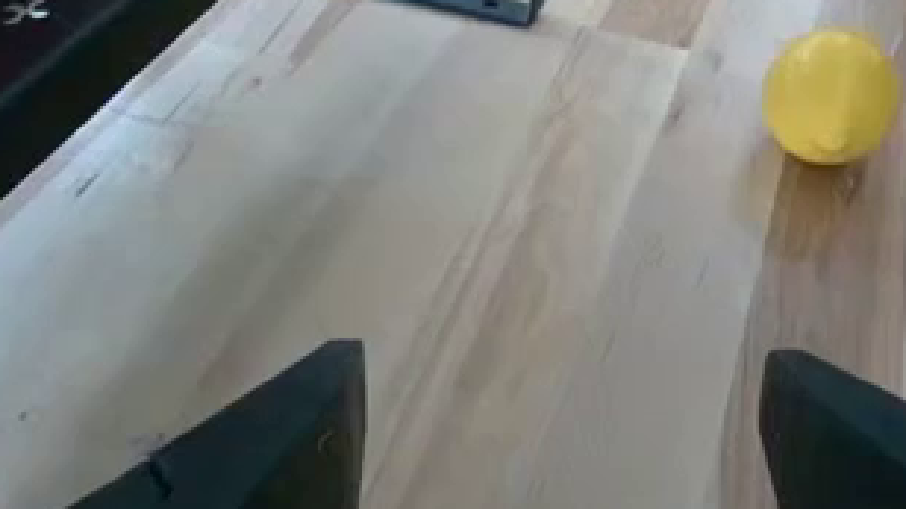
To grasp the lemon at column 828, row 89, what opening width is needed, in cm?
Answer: About 4.3 centimeters.
